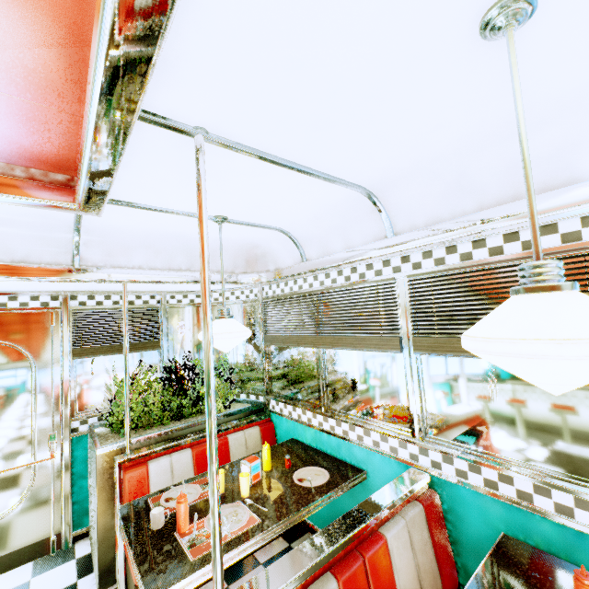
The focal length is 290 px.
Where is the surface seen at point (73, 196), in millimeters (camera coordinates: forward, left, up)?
(1811, 1361, 603)

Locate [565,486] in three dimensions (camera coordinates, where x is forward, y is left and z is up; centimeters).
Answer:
(152, -139, -99)

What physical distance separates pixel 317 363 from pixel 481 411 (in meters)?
1.48

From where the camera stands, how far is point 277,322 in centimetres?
350

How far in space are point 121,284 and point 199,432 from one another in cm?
177

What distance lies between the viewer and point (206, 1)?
787mm

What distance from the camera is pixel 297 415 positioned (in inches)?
127

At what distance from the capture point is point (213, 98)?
3.70 ft

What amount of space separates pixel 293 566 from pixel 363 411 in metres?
1.37

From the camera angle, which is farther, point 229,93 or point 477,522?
point 477,522

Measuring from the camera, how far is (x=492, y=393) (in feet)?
5.95

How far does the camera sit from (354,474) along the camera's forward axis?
8.09ft

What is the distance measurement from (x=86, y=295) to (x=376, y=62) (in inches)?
147

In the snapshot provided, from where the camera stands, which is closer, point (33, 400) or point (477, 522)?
point (477, 522)

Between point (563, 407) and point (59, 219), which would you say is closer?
point (563, 407)

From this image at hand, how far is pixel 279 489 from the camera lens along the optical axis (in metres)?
2.33

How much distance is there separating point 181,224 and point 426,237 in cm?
195

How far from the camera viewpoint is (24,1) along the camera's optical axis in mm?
856

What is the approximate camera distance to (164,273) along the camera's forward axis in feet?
9.53

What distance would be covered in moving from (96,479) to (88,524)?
1219 millimetres

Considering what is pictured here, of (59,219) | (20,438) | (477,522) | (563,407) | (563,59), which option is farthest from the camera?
(20,438)

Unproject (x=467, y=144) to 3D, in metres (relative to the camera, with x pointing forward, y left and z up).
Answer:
(1.55, -0.91, 0.79)

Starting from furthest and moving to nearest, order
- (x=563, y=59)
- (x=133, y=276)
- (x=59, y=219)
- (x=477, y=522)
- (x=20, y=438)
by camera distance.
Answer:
(x=20, y=438) → (x=133, y=276) → (x=59, y=219) → (x=477, y=522) → (x=563, y=59)
